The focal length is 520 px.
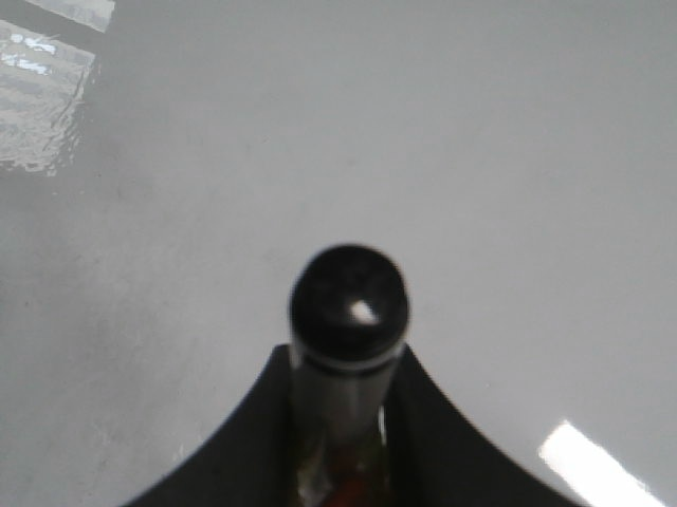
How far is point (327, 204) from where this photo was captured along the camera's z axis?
0.327 metres

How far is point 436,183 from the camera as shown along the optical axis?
323 millimetres

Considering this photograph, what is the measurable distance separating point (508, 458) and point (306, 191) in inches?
10.95

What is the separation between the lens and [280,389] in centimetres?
9.2

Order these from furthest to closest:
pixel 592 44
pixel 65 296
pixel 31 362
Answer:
pixel 592 44, pixel 65 296, pixel 31 362

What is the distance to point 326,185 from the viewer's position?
33.8 cm

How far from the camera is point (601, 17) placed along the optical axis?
0.395 m

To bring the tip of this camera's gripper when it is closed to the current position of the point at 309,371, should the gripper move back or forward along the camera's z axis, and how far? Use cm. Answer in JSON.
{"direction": "back", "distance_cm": 4.1}

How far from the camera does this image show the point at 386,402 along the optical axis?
3.51 inches

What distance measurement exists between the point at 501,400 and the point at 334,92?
26.0 cm

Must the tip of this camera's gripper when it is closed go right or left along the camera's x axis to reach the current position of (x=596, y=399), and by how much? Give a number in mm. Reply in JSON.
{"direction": "right", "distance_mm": 110}

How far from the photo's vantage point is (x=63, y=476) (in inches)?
9.33

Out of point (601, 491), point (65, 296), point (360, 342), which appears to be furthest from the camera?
point (65, 296)

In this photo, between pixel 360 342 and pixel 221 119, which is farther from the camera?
pixel 221 119

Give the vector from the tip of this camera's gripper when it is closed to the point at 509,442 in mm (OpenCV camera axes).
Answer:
(70, 53, 105)

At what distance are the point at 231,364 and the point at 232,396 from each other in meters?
0.017

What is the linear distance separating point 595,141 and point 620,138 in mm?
15

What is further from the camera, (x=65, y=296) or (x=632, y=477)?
(x=65, y=296)

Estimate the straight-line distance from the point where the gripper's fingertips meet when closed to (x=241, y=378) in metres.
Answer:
0.151

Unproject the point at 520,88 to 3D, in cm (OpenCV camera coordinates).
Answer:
(12.5, -10.8, 36.5)

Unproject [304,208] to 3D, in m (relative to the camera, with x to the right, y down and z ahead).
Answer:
(-0.025, -0.022, 0.328)

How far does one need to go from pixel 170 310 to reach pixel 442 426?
23.7cm

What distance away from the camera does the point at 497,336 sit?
253mm

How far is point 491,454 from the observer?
0.234 ft

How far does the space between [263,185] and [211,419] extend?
0.160 m

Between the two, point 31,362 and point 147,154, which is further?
point 147,154

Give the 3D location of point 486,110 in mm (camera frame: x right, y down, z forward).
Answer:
(99, -91, 358)
